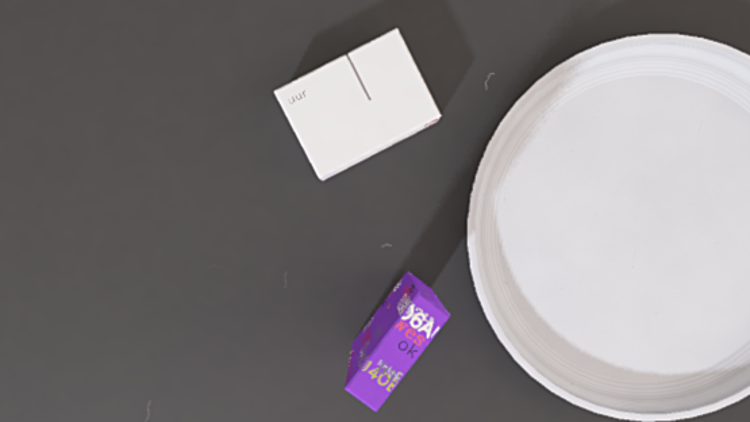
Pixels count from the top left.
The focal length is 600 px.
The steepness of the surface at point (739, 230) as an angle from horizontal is 0°.
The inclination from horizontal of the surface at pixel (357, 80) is 0°.
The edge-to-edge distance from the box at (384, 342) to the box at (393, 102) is 2.2 inches.
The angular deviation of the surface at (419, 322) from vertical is 90°.
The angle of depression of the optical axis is 90°.
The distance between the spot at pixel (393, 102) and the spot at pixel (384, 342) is 4.3 inches.
